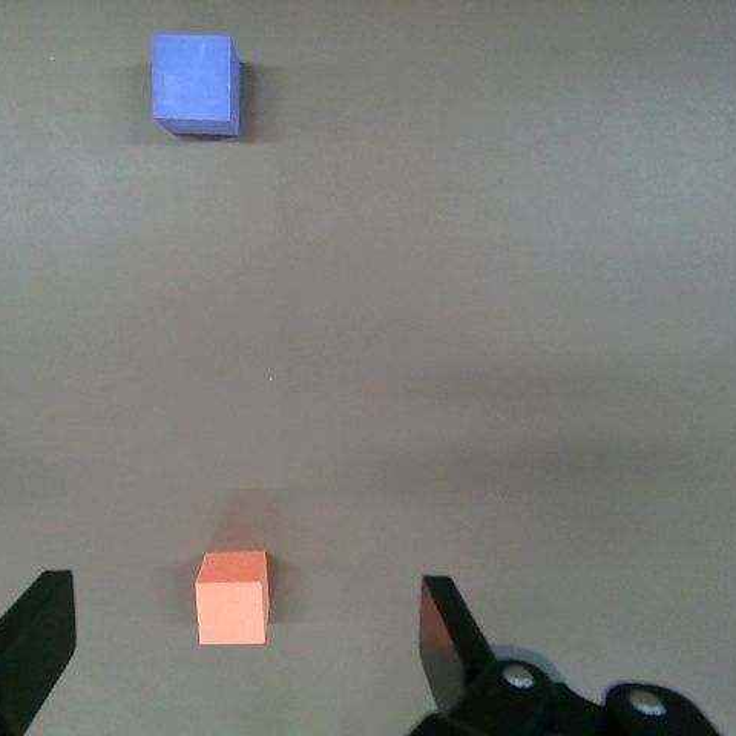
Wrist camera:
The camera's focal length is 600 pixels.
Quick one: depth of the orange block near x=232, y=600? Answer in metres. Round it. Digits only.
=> 0.54
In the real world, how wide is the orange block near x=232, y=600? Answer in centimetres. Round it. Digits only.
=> 7
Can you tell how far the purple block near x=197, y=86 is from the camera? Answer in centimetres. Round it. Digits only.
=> 45
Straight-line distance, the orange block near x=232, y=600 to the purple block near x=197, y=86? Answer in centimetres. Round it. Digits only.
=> 44
